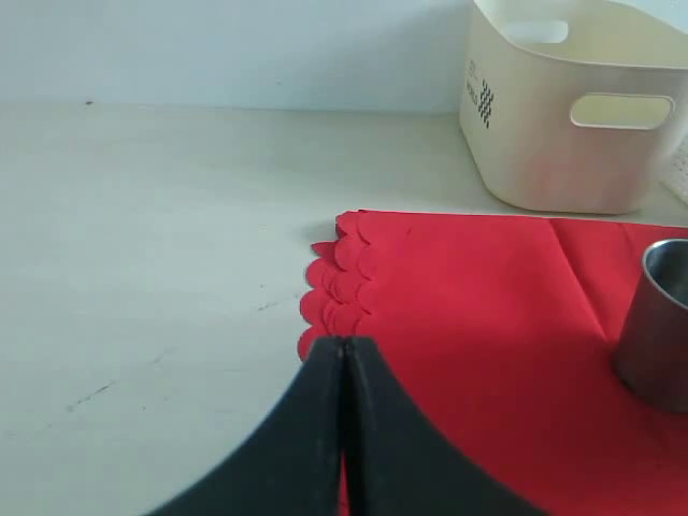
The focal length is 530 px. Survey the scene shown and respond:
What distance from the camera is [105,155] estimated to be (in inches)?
21.57

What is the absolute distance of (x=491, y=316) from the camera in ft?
1.199

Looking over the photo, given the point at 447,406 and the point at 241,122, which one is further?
the point at 241,122

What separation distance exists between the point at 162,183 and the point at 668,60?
0.512 meters

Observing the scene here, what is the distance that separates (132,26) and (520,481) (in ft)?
1.942

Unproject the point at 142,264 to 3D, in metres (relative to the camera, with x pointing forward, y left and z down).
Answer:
(0.405, 0.152, 0.023)

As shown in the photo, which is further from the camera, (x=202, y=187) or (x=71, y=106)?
(x=71, y=106)

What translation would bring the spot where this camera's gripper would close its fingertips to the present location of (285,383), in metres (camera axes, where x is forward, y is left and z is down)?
(0.199, 0.036, 0.058)

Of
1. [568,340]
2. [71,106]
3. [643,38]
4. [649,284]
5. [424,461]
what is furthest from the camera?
[71,106]

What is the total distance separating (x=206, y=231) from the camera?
44.4 centimetres

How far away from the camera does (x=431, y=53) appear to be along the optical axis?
0.619 metres

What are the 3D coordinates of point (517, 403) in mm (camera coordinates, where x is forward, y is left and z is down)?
(309, -102, 98)

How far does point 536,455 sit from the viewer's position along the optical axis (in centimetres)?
28.3

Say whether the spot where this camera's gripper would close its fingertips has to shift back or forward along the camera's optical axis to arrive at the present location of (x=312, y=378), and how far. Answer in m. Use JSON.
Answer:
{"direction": "back", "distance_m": 0.025}

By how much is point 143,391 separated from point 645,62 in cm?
57.7

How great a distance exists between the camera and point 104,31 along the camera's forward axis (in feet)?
2.002

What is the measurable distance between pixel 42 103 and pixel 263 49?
0.279m

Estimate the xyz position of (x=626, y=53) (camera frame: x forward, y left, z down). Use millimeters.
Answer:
(600, -319, -203)

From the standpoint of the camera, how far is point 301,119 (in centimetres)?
63.6

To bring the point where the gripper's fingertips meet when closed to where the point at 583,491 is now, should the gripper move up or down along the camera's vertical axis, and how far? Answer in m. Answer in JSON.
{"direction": "down", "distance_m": 0.097}

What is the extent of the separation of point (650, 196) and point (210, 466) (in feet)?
1.442

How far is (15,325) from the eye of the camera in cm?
35.3

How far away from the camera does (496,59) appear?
47.5 cm

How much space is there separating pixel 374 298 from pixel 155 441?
0.547 feet

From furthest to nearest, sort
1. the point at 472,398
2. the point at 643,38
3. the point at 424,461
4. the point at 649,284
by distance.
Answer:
the point at 643,38
the point at 472,398
the point at 649,284
the point at 424,461

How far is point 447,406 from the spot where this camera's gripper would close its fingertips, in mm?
207

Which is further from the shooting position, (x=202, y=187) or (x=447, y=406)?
(x=202, y=187)
